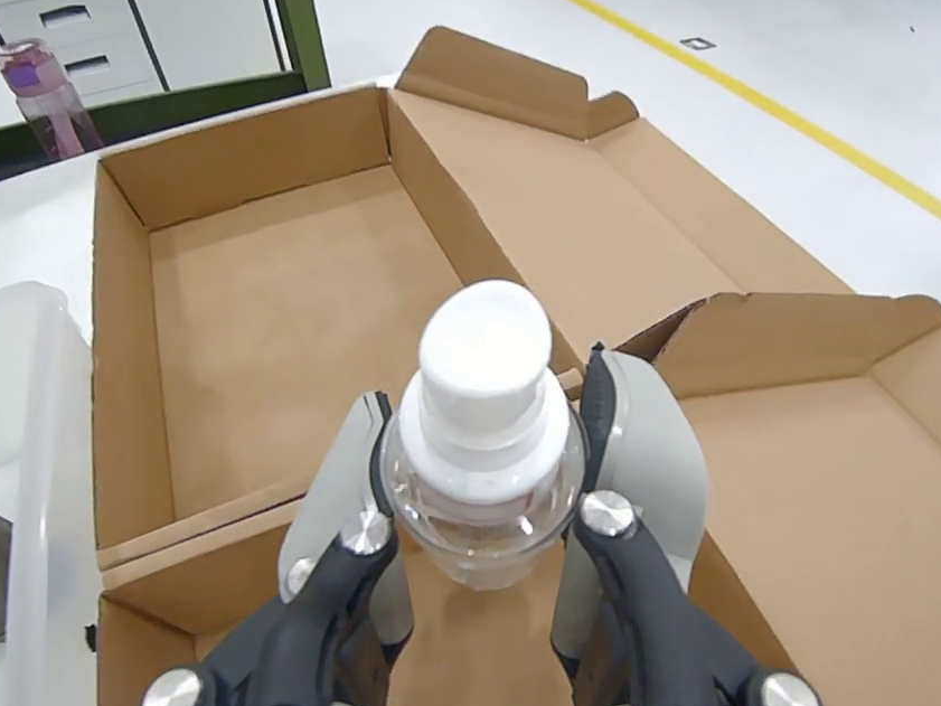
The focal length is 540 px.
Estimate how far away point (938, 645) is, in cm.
19.5
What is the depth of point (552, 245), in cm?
31.6
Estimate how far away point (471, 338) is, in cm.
8.0
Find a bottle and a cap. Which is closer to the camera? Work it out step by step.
Bottle: pixel (48, 99), depth ≈ 66.1 cm
Cap: pixel (481, 411), depth ≈ 7.9 cm
Comparison: 7.9 < 66.1
Closer to the camera: cap
